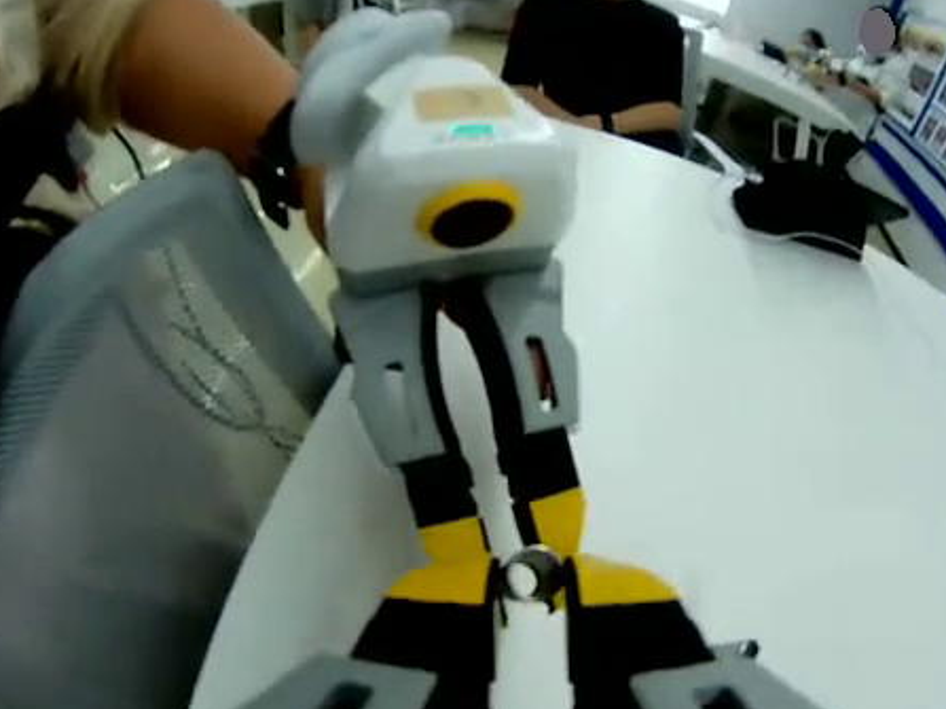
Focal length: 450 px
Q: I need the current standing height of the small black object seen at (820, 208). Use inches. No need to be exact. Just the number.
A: 4
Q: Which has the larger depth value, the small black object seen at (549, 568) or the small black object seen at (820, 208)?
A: small black object seen at (820, 208)
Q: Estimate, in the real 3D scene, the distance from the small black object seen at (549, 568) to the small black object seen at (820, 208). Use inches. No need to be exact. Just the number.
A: 21
